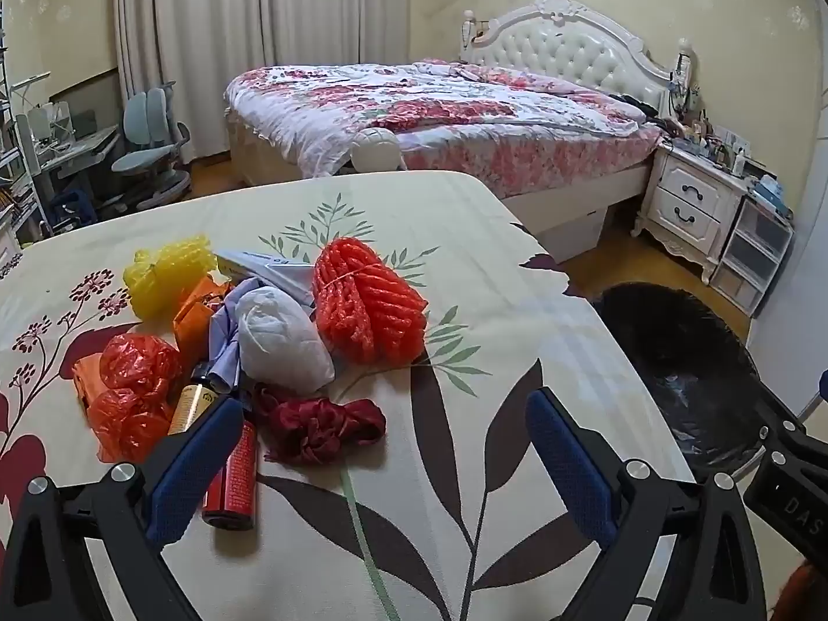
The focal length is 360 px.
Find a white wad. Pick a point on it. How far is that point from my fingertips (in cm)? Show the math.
Where the fingertips would meet: at (378, 389), depth ≈ 13.1 cm
White wad: at (281, 339), depth ≈ 16.2 cm
Forward = object depth − fingertip depth = 16.2 − 13.1 = 3.1 cm
Right of the fingertips ≈ -4.5 cm
Down from the fingertips ≈ -1.5 cm
Total distance = √(forward² + right² + down²) = √(3.1² + (-4.5)² + (-1.5)²) = 5.7 cm
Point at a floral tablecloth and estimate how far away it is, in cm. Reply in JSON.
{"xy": [435, 487], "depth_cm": 14.6}
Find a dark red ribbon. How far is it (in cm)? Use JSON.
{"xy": [318, 423], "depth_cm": 15.2}
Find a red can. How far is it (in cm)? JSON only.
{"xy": [233, 479], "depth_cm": 12.9}
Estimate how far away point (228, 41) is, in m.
1.983
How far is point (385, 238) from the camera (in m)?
0.311
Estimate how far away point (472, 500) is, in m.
0.140
